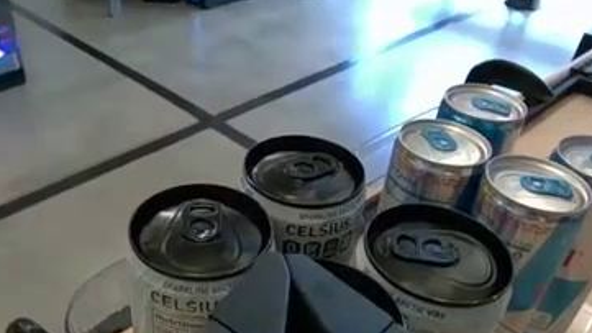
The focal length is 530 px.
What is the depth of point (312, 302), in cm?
8.2
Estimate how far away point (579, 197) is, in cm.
27.1
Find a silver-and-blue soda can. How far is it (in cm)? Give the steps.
Position in the image: (487, 109)
Edge pixels: (451, 88), (519, 134)
Size in pixels = √((519 − 451)² + (134 − 88)²) = 82 px
Real size ≈ 5.4 cm
Depth = focal length × real size / size in pixels = 530 × 5.4 / 82 = 34.9 cm
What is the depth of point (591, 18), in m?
3.501
